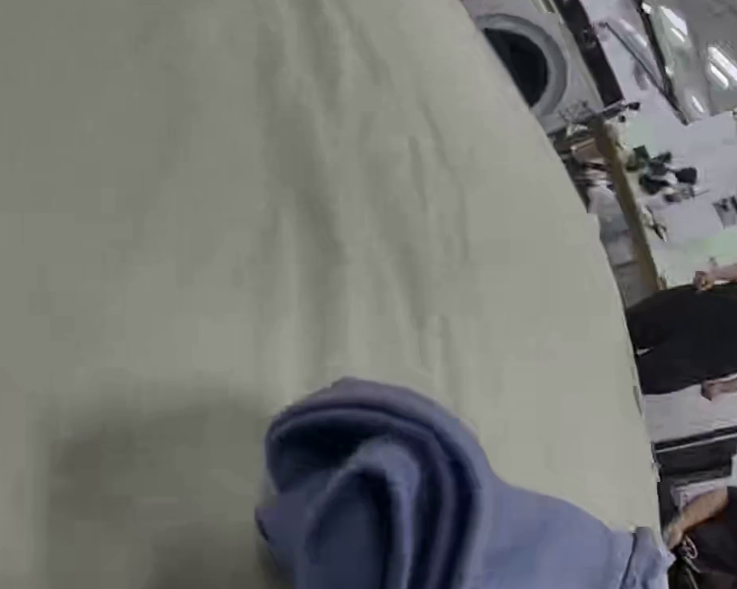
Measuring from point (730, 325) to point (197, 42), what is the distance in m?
1.950

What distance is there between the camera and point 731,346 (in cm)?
141.1

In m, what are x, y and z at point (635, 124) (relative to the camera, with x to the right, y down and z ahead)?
(4.140, -2.859, 6.191)

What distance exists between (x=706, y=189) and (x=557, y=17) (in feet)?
21.059

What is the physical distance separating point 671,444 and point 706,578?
15.493 feet

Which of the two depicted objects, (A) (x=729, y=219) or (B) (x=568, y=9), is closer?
(B) (x=568, y=9)

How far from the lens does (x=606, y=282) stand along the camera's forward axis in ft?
3.665

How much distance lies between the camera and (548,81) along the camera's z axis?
139.0cm

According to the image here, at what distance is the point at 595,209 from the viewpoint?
4488mm

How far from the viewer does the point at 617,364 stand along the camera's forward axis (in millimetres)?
839

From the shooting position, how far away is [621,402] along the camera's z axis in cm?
74.6

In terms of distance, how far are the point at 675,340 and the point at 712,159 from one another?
5.755 metres

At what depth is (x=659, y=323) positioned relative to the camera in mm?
1654

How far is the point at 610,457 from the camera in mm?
533

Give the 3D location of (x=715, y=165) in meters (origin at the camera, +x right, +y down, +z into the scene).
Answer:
(5.044, -2.130, 5.363)

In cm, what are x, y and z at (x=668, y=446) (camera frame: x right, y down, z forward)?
(377.0, 177.1, 465.5)

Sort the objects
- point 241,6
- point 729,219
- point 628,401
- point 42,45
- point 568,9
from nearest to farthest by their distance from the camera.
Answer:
point 42,45
point 241,6
point 628,401
point 568,9
point 729,219

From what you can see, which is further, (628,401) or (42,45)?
(628,401)

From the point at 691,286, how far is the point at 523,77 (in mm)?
1119

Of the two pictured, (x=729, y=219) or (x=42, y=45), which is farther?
(x=729, y=219)

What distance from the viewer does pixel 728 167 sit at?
530.7cm

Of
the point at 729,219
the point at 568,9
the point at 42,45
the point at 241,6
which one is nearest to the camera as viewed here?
the point at 42,45

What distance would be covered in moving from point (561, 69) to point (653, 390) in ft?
4.341
